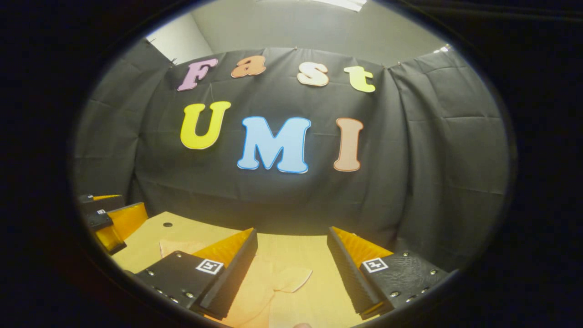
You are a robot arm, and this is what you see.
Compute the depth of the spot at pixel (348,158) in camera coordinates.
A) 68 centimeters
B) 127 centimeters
A
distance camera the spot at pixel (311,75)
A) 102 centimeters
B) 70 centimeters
B
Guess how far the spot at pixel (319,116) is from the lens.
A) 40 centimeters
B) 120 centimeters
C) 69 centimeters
C
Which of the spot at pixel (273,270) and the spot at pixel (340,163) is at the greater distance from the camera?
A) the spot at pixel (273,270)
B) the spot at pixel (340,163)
B
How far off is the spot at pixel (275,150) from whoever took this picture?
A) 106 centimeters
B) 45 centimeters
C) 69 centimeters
C
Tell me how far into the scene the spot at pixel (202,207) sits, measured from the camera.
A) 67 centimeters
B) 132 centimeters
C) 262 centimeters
A
